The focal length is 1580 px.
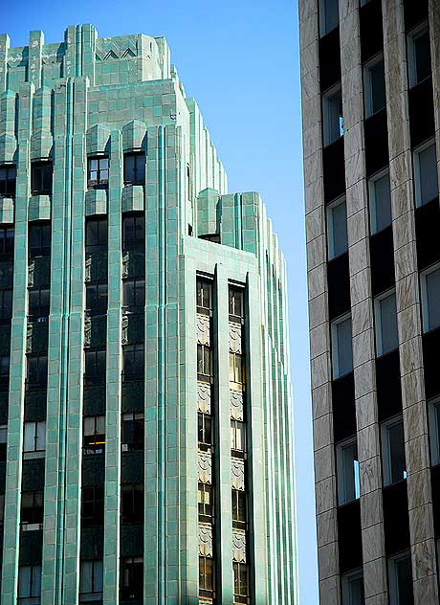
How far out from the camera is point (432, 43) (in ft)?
211

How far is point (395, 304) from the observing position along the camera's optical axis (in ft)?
208

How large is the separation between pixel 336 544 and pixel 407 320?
9.50 m

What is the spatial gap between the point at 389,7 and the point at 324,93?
565 cm

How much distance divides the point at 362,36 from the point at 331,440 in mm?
18012

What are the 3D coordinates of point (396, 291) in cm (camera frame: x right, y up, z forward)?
(703, 44, 6303)

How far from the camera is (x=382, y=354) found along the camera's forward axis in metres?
63.2

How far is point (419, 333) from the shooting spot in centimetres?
6112

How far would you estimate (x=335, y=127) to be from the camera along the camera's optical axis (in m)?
71.1

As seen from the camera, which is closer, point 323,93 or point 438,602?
point 438,602

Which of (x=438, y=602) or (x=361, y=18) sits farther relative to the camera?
(x=361, y=18)

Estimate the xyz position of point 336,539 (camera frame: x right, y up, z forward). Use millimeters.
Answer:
(4657, -9487, 63438)

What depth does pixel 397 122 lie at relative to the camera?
216 ft

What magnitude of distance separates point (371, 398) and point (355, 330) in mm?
3401

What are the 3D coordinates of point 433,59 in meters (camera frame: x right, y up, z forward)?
(8.65, 9.81, 64.06)

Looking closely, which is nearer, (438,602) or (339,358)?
(438,602)

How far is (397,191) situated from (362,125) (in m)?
4.94

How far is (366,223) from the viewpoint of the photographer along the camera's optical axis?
6600cm

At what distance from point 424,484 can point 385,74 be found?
61.0 ft

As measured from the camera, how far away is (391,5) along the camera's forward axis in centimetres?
6769

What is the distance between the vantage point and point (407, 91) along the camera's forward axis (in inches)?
2584
